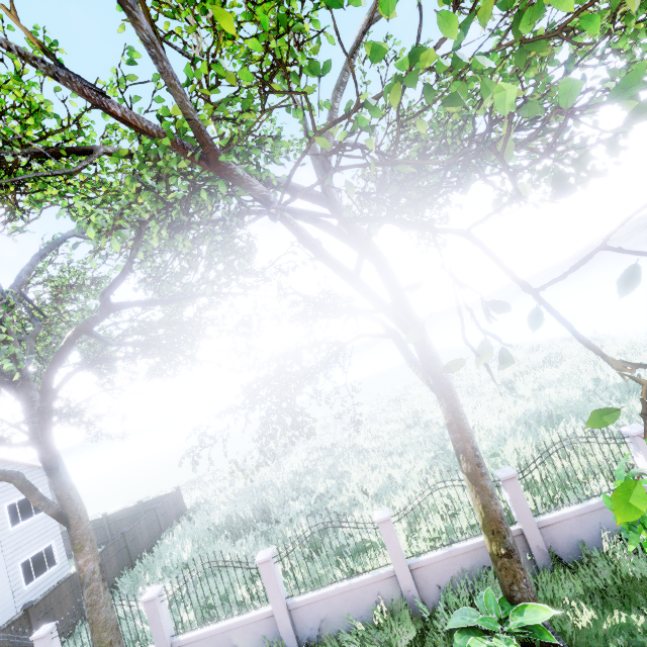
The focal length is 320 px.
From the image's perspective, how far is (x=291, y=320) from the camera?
688 cm

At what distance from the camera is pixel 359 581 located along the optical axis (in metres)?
8.24

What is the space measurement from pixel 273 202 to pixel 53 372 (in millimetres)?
6416

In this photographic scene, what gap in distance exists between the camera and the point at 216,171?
342 cm

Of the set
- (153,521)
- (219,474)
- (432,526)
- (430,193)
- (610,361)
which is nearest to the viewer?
(610,361)

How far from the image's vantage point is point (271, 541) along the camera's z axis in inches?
559

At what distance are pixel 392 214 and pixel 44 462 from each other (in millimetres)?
10444

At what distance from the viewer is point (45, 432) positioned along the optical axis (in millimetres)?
7855

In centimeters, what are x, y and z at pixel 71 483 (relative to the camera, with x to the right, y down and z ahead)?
(-673, 428, 863)

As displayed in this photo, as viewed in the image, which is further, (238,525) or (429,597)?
(238,525)

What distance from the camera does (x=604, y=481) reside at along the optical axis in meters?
9.86

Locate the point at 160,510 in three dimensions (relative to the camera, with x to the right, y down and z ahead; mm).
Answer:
(-9715, 11099, 19250)

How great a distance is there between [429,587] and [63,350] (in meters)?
10.1

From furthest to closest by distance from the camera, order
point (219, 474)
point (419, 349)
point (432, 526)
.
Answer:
point (219, 474), point (432, 526), point (419, 349)

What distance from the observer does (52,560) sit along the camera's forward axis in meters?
18.1

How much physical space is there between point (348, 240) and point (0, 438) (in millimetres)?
8837

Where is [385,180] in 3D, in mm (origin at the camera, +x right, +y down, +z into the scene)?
(1641, -3776, 8539)

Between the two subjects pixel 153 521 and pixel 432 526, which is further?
pixel 153 521

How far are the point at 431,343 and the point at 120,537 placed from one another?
18288mm

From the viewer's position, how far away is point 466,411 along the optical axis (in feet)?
71.4

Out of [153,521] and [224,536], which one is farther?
[153,521]

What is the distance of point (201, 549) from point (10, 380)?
11.9 metres

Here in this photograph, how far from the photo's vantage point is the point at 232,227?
20.5 feet
